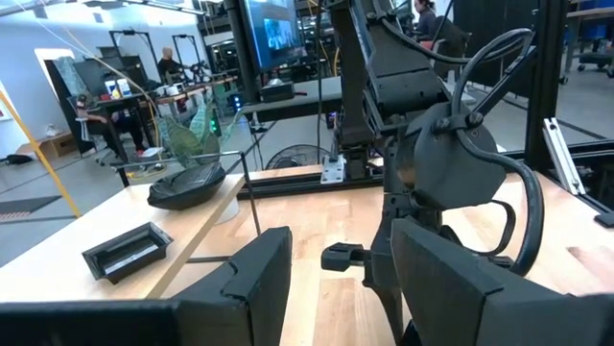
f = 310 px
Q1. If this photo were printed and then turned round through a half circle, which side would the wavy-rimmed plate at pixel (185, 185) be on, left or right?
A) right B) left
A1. A

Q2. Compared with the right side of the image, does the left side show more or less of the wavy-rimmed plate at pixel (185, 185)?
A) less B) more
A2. B

